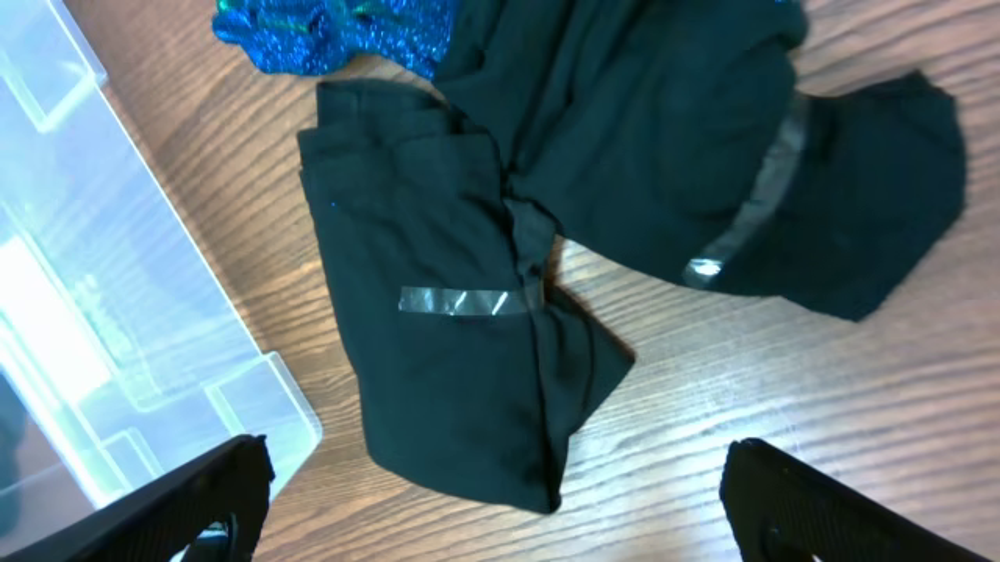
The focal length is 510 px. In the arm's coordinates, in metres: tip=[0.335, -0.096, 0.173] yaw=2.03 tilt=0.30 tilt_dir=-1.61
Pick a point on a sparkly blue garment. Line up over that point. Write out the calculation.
Sparkly blue garment: pixel (300, 36)
Spot straight below the gripper: (589, 250)
Error right in the image ≈ -0.136 m
Error up in the image ≈ 0.103 m
Image right, in the arm's axes = (cos(yaw), sin(yaw)) = (cos(2.03), sin(2.03)) = (-0.443, 0.896)
Image up, in the arm's axes = (-sin(yaw), cos(yaw)) = (-0.896, -0.443)
Move = error right · image right + error up · image up = -0.136 · (-0.443, 0.896) + 0.103 · (-0.896, -0.443) = (-0.032, -0.167) m
New position = tip + move = (0.335, -0.096) + (-0.032, -0.167) = (0.303, -0.263) m
Distance to move = √((-0.032)² + (-0.167)²) = 0.170 m
Lined up to begin with (within 0.02 m)? 0.170 ≥ 0.02, so no
